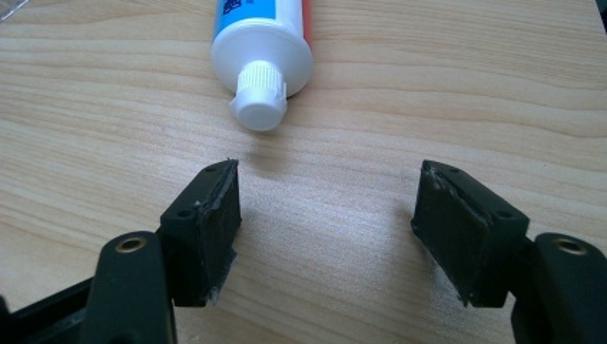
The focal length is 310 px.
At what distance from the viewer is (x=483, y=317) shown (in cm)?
9.5

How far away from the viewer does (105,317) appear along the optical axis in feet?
0.151

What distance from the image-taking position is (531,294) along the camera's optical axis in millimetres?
60

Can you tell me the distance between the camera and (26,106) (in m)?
0.133

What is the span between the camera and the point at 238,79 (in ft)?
0.353

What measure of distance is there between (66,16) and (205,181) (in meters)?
0.153

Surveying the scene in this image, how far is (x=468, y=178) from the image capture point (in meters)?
0.080

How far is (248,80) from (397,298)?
8.5 centimetres

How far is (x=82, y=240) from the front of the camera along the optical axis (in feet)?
0.346

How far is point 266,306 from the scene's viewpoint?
0.096m

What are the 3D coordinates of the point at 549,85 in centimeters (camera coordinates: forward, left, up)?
(14.0, -11.2, 3.9)

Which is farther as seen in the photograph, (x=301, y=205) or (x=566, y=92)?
(x=566, y=92)

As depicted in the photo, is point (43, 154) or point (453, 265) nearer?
point (453, 265)

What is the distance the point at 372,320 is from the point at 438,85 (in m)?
0.104

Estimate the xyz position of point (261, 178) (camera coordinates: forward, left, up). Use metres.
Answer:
(0.117, 0.016, -0.002)

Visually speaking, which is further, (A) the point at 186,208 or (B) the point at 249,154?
(B) the point at 249,154

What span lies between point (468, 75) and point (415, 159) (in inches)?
2.20

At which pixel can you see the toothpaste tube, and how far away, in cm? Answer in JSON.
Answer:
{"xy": [261, 49], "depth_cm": 10.6}
